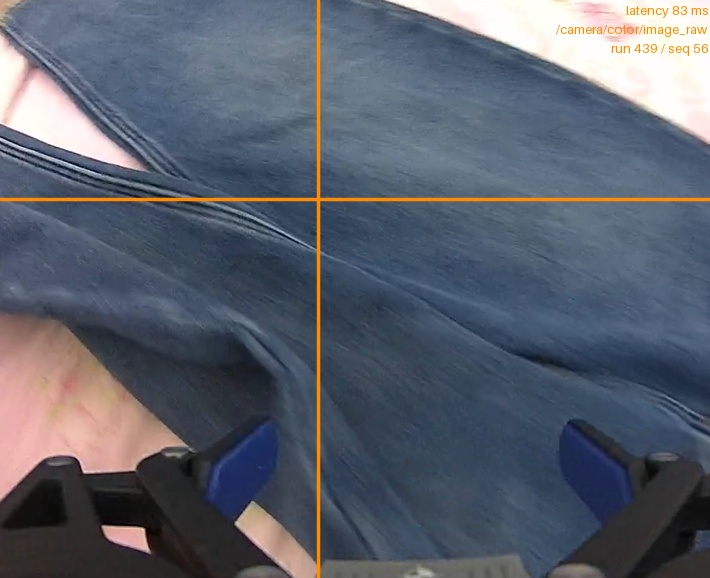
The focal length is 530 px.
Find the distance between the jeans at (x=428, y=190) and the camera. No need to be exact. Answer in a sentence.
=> I'd say 29 cm.
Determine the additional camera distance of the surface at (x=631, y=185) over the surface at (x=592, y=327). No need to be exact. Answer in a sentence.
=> The surface at (x=631, y=185) sits 4 cm further back.
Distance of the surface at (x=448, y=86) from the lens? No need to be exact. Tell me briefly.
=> About 33 cm from the camera.
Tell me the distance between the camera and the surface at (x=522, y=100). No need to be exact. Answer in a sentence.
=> That's 31 cm.
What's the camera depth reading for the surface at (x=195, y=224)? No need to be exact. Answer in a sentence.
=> The surface at (x=195, y=224) sits about 29 cm away.
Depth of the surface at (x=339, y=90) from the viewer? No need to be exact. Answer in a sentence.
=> It's 34 cm away.
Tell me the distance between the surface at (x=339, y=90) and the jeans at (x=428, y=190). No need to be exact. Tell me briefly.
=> 10 cm
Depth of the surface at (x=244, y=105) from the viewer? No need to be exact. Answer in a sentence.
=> It's 34 cm away.
